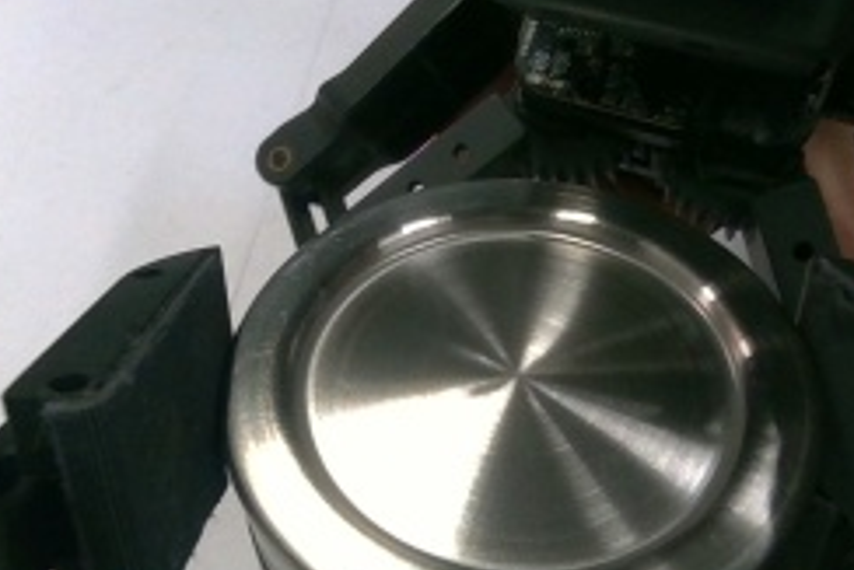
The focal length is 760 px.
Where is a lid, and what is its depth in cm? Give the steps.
Location: (523, 414)
Edges: (232, 449), (810, 449)
Span in pixels = 810 - 232 = 578 px
Real span ≈ 6.4 cm
Depth = focal length × real span / span in pixels = 760 × 6.4 / 578 = 8.4 cm
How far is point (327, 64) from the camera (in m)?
0.358
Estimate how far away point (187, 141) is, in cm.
32.4
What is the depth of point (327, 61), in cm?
35.9
